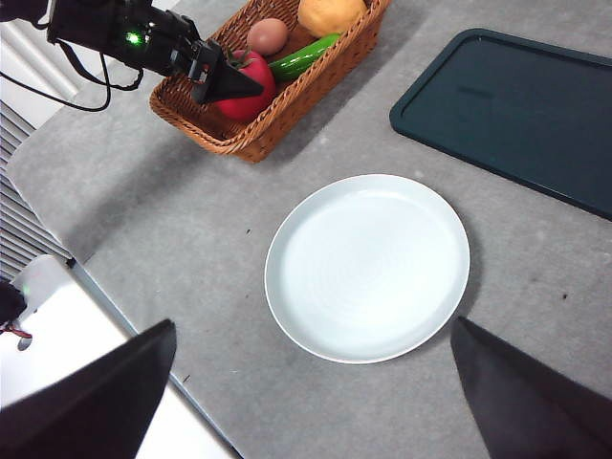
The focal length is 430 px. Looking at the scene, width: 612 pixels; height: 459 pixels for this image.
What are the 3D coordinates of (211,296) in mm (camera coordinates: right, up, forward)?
(-104, -70, 442)

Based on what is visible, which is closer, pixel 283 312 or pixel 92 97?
pixel 283 312

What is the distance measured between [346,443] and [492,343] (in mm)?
267

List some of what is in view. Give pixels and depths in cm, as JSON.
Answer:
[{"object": "tomato", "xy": [247, 108], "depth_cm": 50.8}]

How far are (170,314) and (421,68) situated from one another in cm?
39.3

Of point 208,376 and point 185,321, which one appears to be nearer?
point 208,376

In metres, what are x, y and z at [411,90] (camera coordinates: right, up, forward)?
(0.110, 0.155, 0.484)

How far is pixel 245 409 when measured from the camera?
0.370 meters

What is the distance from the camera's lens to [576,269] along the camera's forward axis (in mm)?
340

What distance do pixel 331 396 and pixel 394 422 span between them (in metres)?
0.054

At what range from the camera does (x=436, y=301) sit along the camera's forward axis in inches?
14.11

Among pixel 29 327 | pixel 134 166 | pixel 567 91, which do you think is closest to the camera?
pixel 567 91

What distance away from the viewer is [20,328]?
503 mm

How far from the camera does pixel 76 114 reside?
71.5 cm

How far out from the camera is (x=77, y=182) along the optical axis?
619 millimetres

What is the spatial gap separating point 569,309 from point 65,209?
60.3 cm

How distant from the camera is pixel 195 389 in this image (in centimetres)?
39.5

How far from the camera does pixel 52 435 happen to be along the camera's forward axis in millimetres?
73
